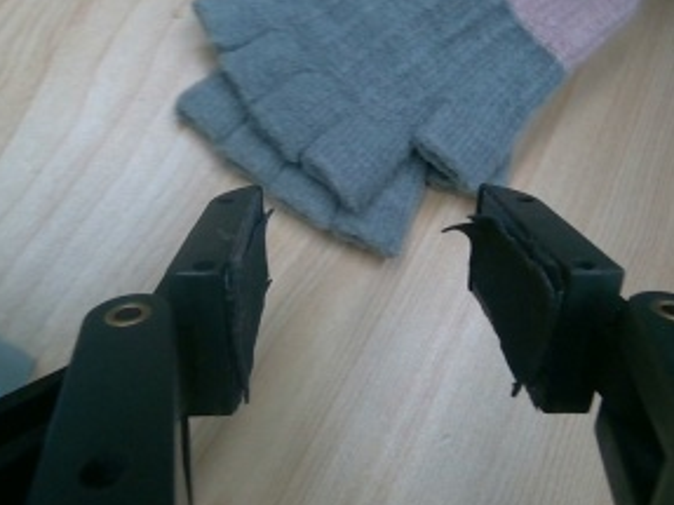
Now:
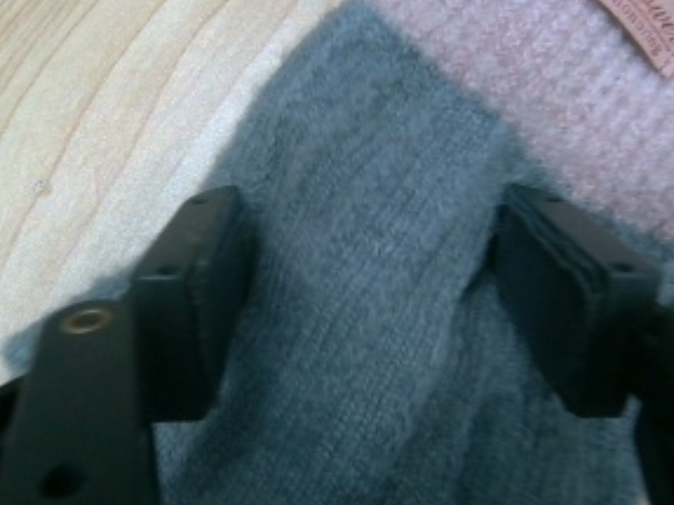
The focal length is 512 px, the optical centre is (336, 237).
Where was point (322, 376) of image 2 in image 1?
[358, 105]
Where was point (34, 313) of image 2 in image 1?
[178, 78]
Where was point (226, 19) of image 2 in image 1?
out of view
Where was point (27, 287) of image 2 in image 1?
[172, 64]
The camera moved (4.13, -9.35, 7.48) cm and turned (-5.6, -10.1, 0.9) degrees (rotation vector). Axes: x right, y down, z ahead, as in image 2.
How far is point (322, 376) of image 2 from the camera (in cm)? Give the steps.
In image 1: (358, 105)
Lens distortion: small
Without the rotation = (358, 105) rotated by (5.6, 10.1, -0.9) degrees = (450, 45)
Disparity in y = 45 − 376 = -331 px
Pixels from centre = 45 − 237 = -192 px
Depth = (focal length × move down − pixels from centre × move ahead) ÷ disparity = (512 × (-9.35) − (-192) × 7.48) ÷ (-331) = (-4787.2 − (-1436.16)) ÷ (-331) = -3351.04 ÷ (-331) = 10.1 cm
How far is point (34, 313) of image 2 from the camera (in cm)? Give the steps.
In image 1: (178, 78)
Lens distortion: small
Without the rotation = (178, 78) rotated by (5.6, 10.1, -0.9) degrees = (266, 30)
Disparity in y = 30 − 313 = -283 px
Pixels from centre = 30 − 237 = -207 px
Depth = (focal length × move down − pixels from centre × move ahead) ÷ disparity = (512 × (-9.35) − (-207) × 7.48) ÷ (-283) = (-4787.2 − (-1548.36)) ÷ (-283) = -3238.84 ÷ (-283) = 11.4 cm
